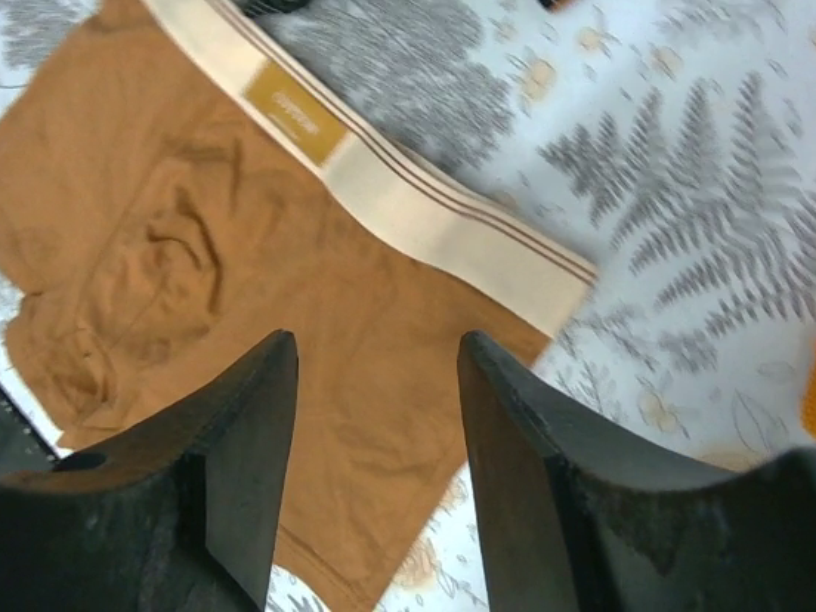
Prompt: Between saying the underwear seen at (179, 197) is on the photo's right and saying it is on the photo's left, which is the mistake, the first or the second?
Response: The first

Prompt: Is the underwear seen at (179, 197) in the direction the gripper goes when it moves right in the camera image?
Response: No

